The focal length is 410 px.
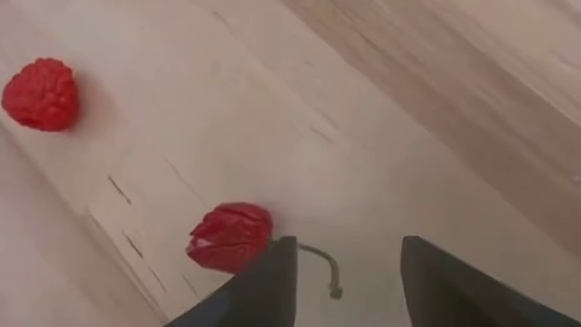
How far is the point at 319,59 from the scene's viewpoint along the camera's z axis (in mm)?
138

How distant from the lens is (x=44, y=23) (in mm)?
181

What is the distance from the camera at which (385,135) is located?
0.421ft

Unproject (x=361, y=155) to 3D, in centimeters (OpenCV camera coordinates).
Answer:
(2.3, -0.3, 13.1)

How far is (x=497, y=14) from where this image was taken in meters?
0.120

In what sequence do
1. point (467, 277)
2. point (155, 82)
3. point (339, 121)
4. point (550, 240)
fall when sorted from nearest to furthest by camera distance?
point (467, 277) → point (550, 240) → point (339, 121) → point (155, 82)

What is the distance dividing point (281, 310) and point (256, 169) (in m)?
0.070

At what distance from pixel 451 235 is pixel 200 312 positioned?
0.274 ft

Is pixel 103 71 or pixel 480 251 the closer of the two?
pixel 480 251

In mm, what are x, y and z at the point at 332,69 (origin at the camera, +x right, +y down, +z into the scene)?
(15, -31, 136)

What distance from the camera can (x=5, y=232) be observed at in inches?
7.04

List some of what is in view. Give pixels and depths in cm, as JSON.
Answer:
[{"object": "stemmed red cherry", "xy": [230, 234], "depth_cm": 12.7}]

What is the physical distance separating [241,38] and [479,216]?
101 millimetres

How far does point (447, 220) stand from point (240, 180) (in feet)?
0.232

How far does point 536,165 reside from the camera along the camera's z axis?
0.113m

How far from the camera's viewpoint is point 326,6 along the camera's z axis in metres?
0.139

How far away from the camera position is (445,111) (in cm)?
12.3

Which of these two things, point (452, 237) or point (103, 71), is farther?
point (103, 71)
